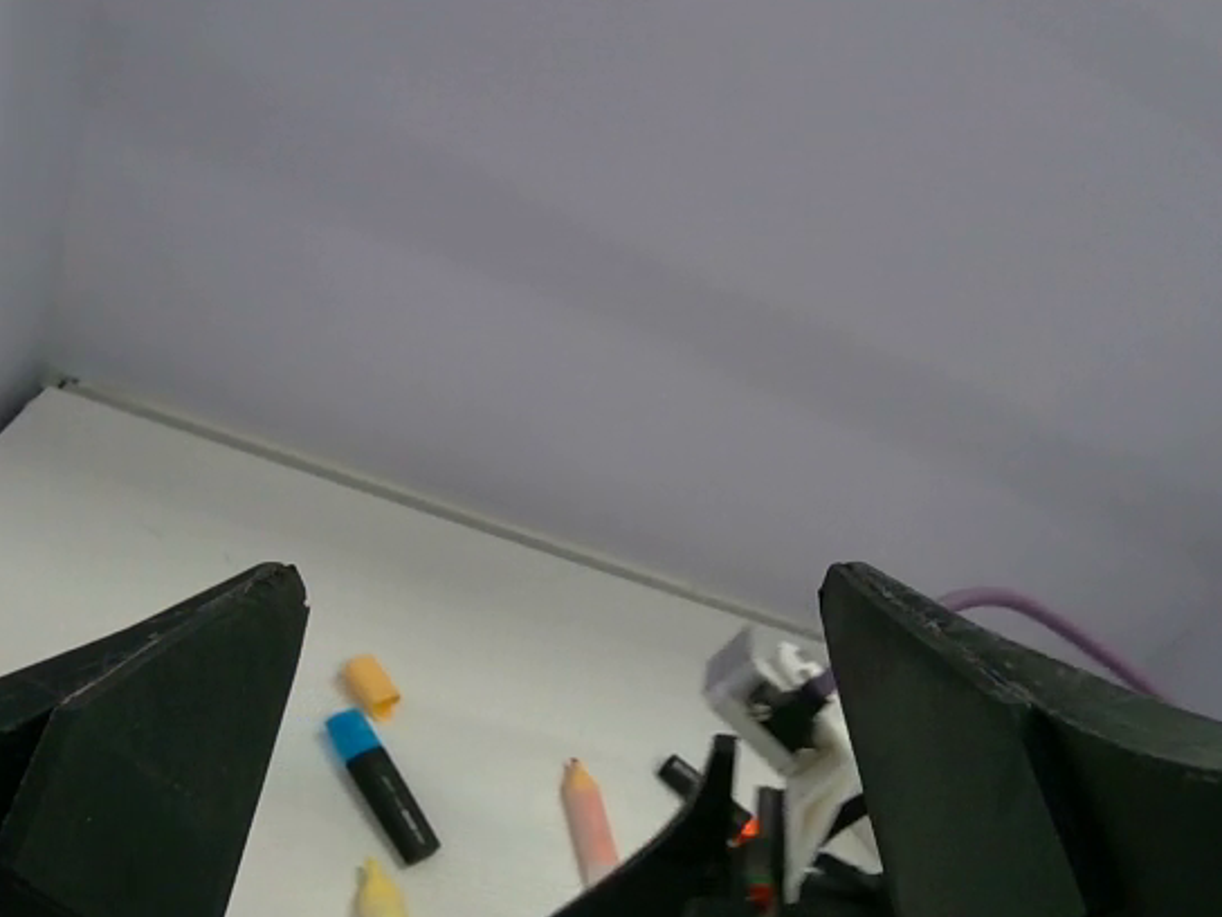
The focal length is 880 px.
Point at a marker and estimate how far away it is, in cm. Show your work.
Position in the image: (371, 767)
Edges: (339, 715), (424, 857)
Apparent size = √((424 − 339)² + (857 − 715)²) = 165 px
Real size ≈ 10.4 cm
Depth = focal length × real size ÷ apparent size = 880 × 10.4 ÷ 165 = 55.5 cm
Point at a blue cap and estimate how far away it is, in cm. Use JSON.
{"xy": [351, 729], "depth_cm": 54.6}
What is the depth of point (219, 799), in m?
0.118
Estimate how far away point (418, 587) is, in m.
0.700
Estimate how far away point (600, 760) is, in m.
0.638
